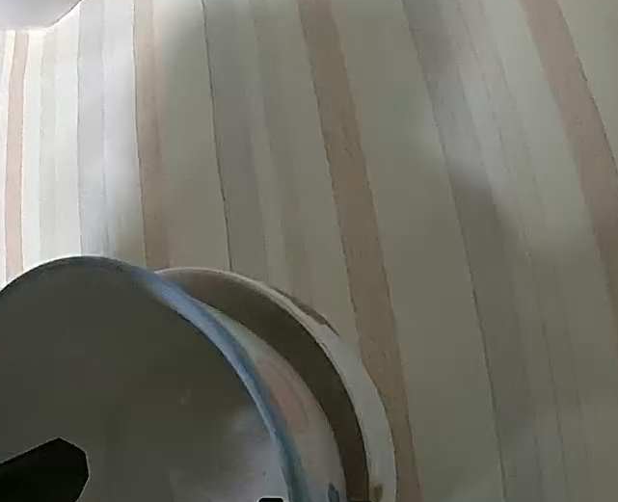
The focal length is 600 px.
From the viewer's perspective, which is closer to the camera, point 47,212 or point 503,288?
point 503,288

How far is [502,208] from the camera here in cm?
18.6

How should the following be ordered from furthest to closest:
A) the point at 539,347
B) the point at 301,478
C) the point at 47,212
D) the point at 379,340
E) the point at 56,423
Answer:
the point at 47,212 → the point at 379,340 → the point at 539,347 → the point at 56,423 → the point at 301,478

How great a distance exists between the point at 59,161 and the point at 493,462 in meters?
0.238

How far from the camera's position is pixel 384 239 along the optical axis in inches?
7.90

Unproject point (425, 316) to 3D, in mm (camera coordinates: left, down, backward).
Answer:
(-38, 21, -190)

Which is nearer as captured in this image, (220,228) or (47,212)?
(220,228)

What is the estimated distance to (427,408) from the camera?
7.25 inches

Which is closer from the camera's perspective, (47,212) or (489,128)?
(489,128)

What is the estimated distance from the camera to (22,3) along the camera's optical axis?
26.5cm

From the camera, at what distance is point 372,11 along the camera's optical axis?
0.722 feet

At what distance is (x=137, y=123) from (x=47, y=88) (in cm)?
7.9

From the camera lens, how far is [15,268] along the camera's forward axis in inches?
10.97

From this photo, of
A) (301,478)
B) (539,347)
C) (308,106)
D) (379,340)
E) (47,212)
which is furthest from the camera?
(47,212)

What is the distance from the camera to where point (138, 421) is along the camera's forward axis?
156 millimetres

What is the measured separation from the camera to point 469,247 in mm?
188

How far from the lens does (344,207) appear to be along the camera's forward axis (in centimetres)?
20.9

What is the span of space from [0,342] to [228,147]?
0.125 metres

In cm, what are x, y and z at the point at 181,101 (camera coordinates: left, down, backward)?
(5.4, -6.6, -25.0)

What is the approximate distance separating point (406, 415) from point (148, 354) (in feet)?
0.280

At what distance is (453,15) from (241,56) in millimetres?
88

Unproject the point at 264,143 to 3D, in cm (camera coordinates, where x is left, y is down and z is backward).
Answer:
(1.7, -4.2, -22.8)

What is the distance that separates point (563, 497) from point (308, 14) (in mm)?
201
